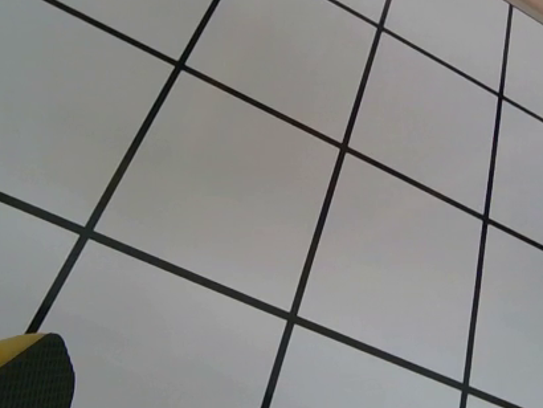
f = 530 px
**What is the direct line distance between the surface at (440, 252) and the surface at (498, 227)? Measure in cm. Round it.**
around 5cm

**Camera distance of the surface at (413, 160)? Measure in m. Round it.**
around 0.31m

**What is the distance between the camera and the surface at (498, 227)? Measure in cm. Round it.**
around 31cm

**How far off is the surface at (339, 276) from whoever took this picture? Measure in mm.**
around 265mm

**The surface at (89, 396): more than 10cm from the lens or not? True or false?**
true

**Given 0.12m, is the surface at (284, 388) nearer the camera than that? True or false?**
false

